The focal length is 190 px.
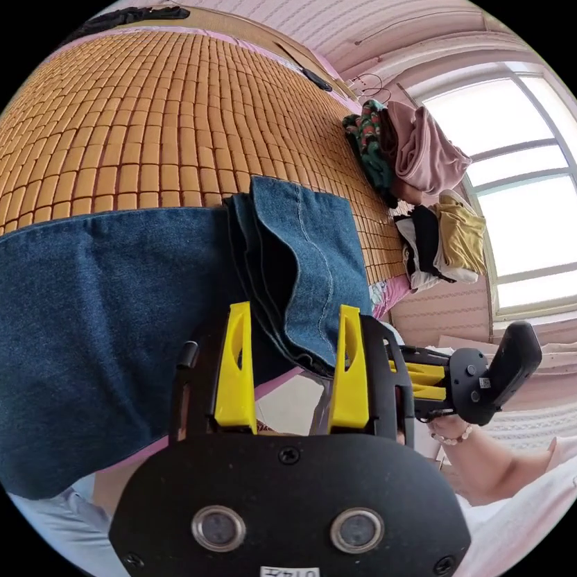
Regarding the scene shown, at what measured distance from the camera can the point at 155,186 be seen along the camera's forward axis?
21.5cm

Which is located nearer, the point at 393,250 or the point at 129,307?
the point at 129,307

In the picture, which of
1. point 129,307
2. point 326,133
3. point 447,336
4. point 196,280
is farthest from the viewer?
point 447,336

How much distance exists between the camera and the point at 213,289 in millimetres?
232

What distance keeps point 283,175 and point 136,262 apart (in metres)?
0.325

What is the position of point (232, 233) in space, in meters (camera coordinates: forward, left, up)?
(0.246, 0.073, 0.072)

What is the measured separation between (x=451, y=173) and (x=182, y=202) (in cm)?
100.0

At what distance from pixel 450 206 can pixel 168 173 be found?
90.2 centimetres

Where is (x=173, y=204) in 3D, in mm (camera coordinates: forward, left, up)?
(229, 157, 115)

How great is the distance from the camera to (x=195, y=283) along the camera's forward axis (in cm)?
21.9

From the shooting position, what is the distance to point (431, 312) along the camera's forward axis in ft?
5.571

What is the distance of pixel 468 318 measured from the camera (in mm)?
1360

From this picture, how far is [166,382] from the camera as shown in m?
0.179

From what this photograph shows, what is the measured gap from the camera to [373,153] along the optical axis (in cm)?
60.1

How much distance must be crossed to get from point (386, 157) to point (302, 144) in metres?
0.354

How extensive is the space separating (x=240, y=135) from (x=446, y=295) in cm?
206.0

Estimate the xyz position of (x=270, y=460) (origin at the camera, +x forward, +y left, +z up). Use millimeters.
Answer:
(42, 6, -48)

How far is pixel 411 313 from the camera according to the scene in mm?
1924

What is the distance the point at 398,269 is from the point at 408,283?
0.434ft

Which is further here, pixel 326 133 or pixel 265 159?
pixel 326 133

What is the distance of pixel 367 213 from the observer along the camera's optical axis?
0.598 meters

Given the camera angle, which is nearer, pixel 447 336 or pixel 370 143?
pixel 370 143

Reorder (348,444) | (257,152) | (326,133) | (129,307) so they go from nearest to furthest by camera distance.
(348,444) → (129,307) → (257,152) → (326,133)
